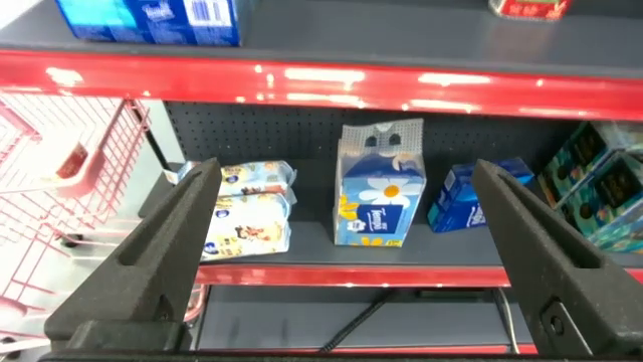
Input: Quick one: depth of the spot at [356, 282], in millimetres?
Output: 649
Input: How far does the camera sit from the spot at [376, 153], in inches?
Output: 21.0
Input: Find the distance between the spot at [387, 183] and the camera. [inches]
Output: 20.5
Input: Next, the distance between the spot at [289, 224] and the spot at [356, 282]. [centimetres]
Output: 17.6
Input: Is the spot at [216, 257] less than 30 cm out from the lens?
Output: no
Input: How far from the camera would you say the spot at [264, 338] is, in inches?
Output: 36.6
